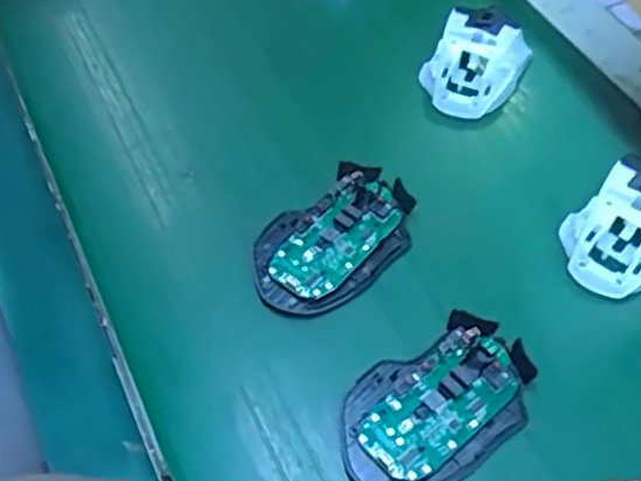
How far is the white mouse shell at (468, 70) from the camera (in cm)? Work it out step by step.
Edges: (502, 13), (448, 116)
Actual span ≈ 8.6 cm
Span in pixels = √((502 - 448)² + (116 - 13)²) = 116 px
Focal length ≈ 720 px
Distance = focal length × actual span / span in pixels = 720 × 8.6 / 116 = 53.4 cm
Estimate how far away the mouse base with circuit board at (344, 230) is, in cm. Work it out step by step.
Edges: (263, 303), (402, 183)
Actual span ≈ 11.4 cm
Span in pixels = √((402 - 263)² + (303 - 183)²) = 184 px
Distance = focal length × actual span / span in pixels = 720 × 11.4 / 184 = 44.6 cm
